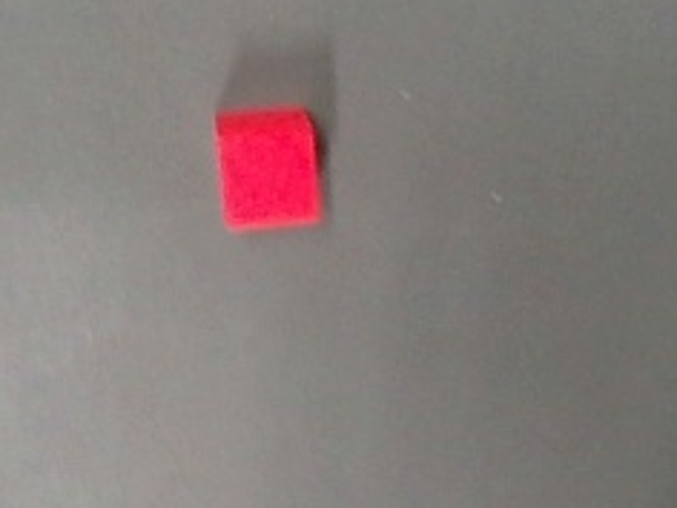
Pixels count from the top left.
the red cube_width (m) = 0.034
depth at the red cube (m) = 0.406
